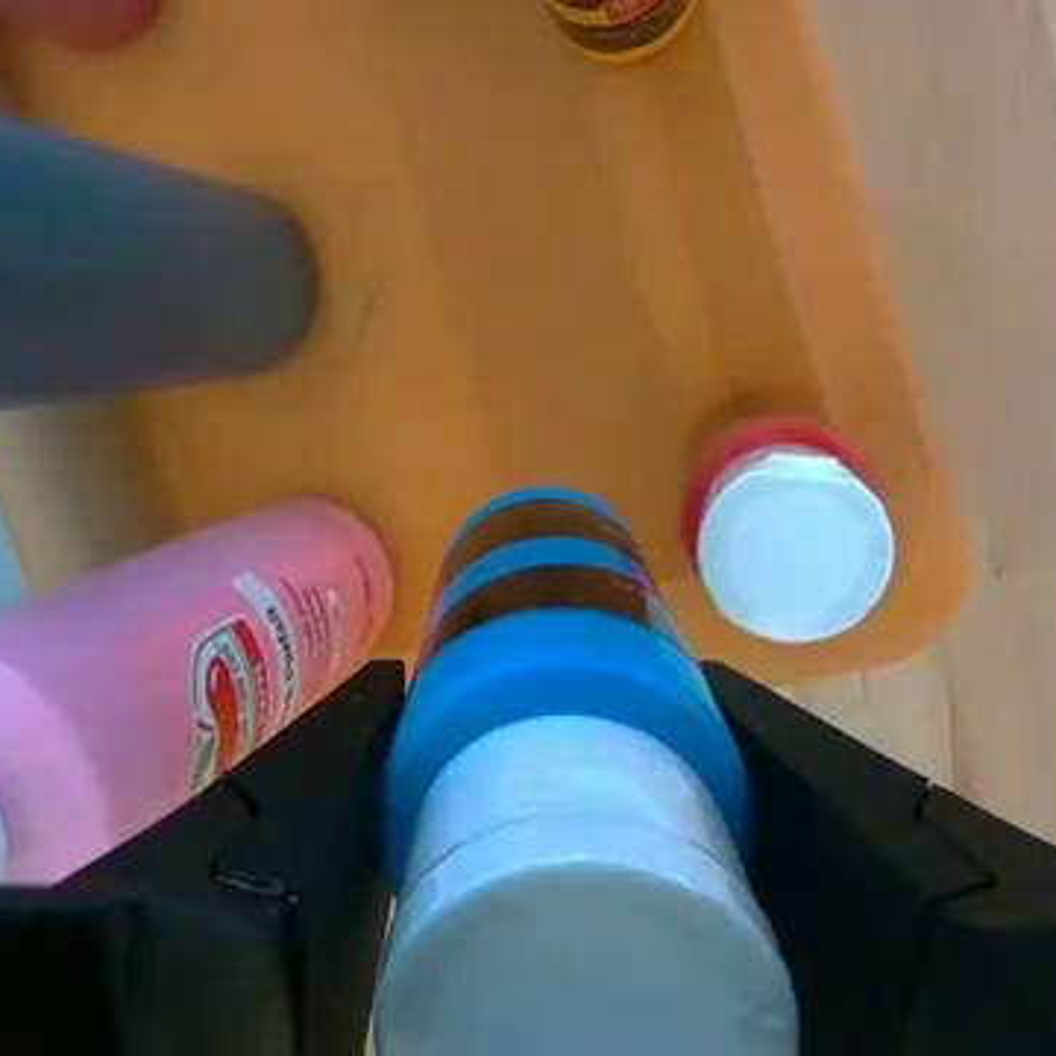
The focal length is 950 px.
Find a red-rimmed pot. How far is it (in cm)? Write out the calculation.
Position in the image: (790, 544)
Opposite edges: (702, 586), (867, 479)
Size in pixels = √((867 − 702)² + (586 − 479)²) = 197 px
Real size ≈ 2.7 cm
Distance from the camera = focal length × real size / size in pixels = 950 × 2.7 / 197 = 13.0 cm
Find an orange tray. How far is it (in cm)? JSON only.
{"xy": [503, 265], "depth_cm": 23.5}
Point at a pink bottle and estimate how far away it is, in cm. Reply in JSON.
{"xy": [139, 690], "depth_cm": 14.5}
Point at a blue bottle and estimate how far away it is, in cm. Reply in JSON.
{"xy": [550, 705], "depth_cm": 8.1}
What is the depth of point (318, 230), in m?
0.24
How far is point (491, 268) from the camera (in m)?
0.24
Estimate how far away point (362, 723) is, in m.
0.09
